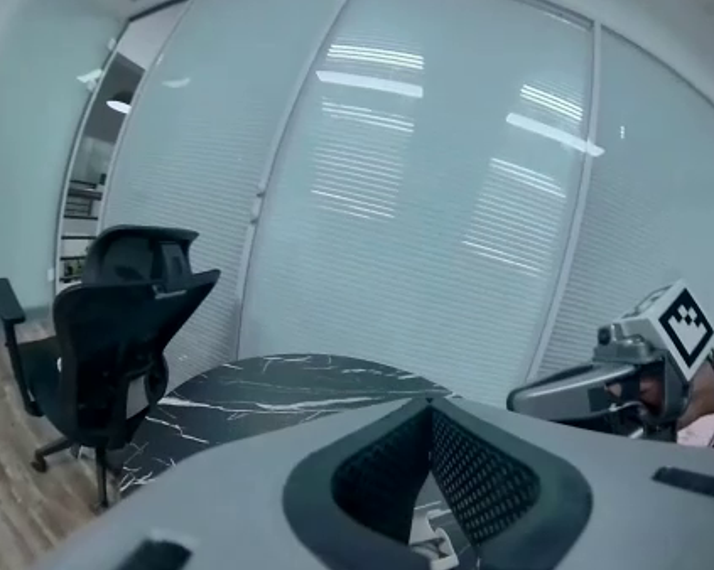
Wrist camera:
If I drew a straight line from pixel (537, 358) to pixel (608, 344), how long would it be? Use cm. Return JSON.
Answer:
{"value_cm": 71.4}
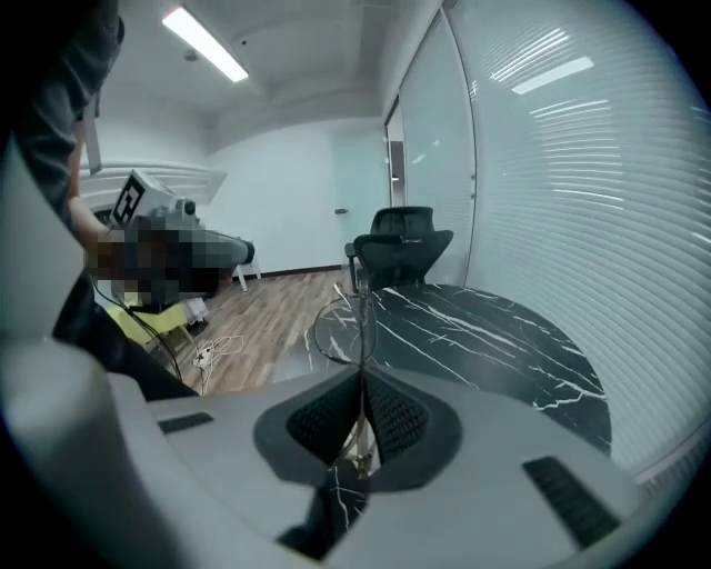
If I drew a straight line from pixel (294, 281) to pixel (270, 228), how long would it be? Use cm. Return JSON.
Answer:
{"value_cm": 105.6}
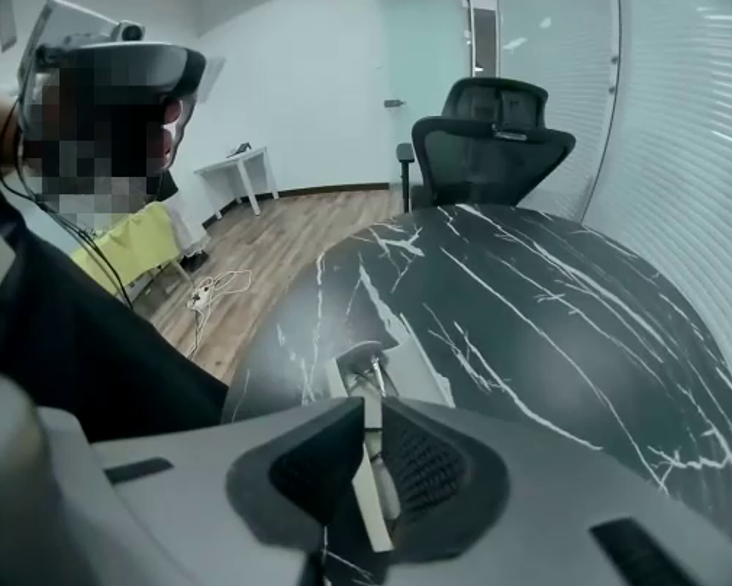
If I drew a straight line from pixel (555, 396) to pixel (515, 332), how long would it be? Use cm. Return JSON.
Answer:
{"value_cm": 8.4}
